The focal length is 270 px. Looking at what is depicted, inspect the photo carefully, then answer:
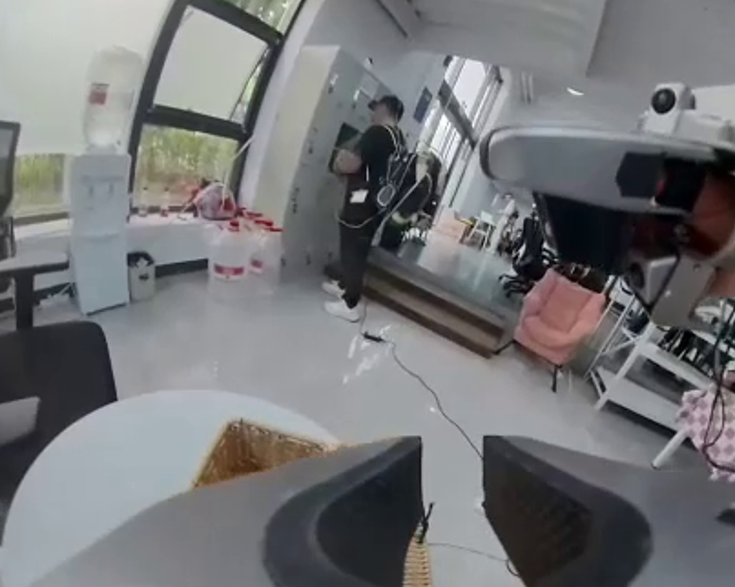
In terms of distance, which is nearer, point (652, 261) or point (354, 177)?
point (652, 261)

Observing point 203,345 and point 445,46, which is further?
point 445,46

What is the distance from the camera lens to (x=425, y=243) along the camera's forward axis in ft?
15.15

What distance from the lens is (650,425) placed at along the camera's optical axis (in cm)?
149.8

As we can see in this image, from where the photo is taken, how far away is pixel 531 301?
6.825 feet

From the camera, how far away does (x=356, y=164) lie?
72.53 inches

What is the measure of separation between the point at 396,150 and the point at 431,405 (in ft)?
5.49

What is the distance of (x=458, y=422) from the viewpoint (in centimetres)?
143.9

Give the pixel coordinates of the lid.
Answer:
[414,560]

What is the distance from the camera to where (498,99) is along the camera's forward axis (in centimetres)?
519.8

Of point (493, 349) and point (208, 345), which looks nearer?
point (208, 345)

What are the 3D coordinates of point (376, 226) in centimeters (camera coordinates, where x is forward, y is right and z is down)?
(202.1, 5.6, -49.0)

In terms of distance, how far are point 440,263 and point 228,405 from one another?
11.669 ft

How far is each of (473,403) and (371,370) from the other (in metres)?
0.69

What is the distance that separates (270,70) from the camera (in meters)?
2.05

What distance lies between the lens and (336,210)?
8.699 ft

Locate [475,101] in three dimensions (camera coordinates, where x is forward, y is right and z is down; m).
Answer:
(4.782, 2.013, -4.107)

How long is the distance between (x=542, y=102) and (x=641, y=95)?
194.00 inches
